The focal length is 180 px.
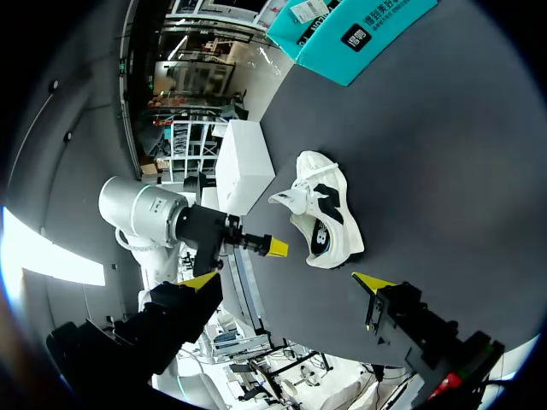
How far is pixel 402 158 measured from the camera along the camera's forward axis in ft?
0.886

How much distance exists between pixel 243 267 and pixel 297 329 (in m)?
0.705

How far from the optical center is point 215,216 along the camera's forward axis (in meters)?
0.270

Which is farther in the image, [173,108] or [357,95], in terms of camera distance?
[173,108]

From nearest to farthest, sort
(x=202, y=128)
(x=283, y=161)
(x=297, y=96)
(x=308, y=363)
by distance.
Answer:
(x=297, y=96) → (x=283, y=161) → (x=308, y=363) → (x=202, y=128)

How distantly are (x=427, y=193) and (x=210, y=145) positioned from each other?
4596 mm

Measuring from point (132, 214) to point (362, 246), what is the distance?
17.44 inches

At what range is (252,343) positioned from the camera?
1.728 m

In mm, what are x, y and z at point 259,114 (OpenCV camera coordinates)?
(-431, -1521, 2559)

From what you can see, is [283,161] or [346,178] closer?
[346,178]

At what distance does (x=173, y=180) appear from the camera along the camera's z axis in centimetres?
432.1

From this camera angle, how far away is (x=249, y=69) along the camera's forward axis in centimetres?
288.5

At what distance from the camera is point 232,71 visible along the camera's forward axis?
3.933 meters

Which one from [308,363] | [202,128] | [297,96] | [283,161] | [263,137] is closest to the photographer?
[297,96]

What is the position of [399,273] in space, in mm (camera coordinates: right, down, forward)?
(221, 124, 284)

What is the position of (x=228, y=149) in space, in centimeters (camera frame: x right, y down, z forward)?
(-24.1, -25.2, 69.3)

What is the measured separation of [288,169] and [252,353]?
2.222m

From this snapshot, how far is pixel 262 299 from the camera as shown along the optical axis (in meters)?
0.880

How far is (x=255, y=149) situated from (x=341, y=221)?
0.468m

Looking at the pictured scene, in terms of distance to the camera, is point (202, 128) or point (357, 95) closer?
point (357, 95)

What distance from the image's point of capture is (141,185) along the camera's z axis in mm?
240

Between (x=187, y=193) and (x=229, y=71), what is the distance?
12.331 feet

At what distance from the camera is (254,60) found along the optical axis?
270.9cm
